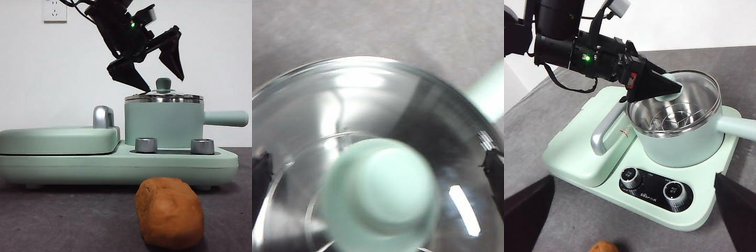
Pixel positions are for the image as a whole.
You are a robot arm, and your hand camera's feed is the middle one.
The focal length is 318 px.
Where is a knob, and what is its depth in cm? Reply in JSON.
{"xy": [382, 194], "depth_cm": 11.0}
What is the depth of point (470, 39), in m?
0.400
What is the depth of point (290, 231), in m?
0.158
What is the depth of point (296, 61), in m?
0.337
